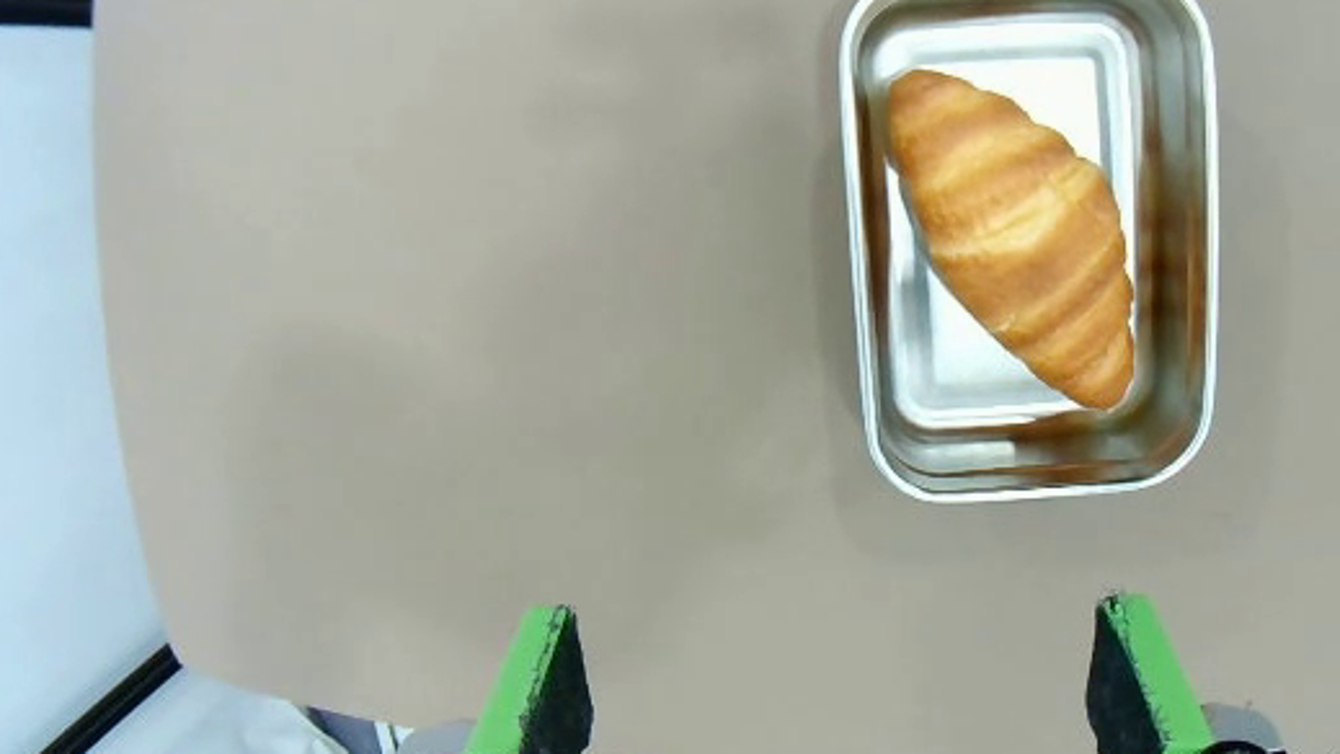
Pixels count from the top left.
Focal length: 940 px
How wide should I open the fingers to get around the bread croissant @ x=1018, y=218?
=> Around 6.7 centimetres, I'd say.
